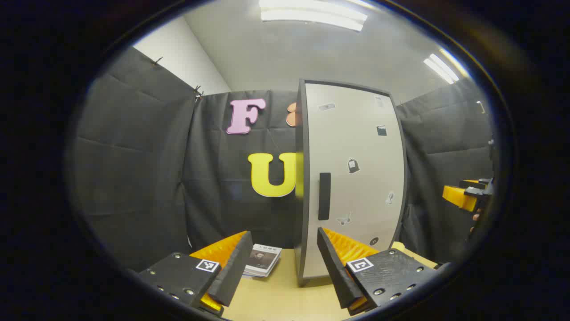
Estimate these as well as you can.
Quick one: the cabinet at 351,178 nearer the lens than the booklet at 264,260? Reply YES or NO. YES
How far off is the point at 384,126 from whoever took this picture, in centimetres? 40.3 centimetres
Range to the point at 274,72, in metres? 1.947 metres
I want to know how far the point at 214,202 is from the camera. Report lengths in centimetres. 86.9 centimetres
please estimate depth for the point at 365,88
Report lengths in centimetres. 42.8 centimetres
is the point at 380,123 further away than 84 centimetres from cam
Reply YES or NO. NO
